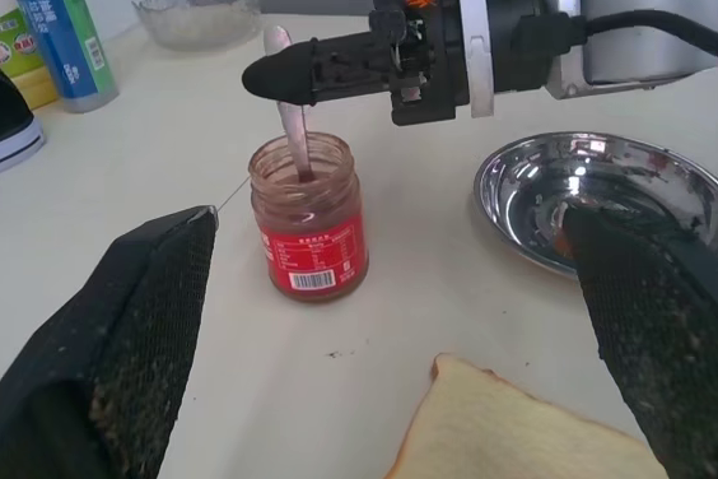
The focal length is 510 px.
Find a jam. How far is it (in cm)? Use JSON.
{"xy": [309, 214], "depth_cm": 23.7}
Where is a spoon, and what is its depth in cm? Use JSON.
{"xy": [294, 129], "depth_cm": 23.5}
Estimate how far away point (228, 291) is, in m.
0.279
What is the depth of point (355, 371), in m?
0.231
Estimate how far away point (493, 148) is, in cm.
35.7
